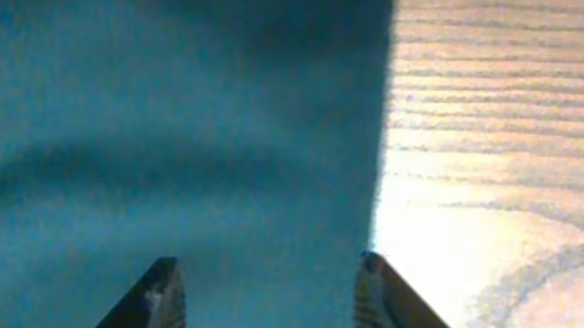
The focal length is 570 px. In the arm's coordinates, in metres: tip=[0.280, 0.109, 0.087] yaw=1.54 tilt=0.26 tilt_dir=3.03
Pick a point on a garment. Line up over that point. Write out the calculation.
Garment: at (32, 123)
Going straight down, the gripper lands at: (259, 146)
Offset right in the image ≈ -0.076 m
Offset up in the image ≈ 0.008 m
Image right, in the arm's axes = (cos(yaw), sin(yaw)) = (cos(1.54), sin(1.54)) = (0.031, 1.000)
Image up, in the arm's axes = (-sin(yaw), cos(yaw)) = (-1.000, 0.031)
Move = offset right × image right + offset up × image up = -0.076 × (0.031, 1.000) + 0.008 × (-1.000, 0.031) = (-0.010, -0.076) m
Goal = tip + move = (0.280, 0.109) + (-0.010, -0.076) = (0.270, 0.033) m
Length of the move = √((-0.010)² + (-0.076)²) = 0.077 m
Lined up already (within 0.02 m)? 0.077 ≥ 0.02, so no
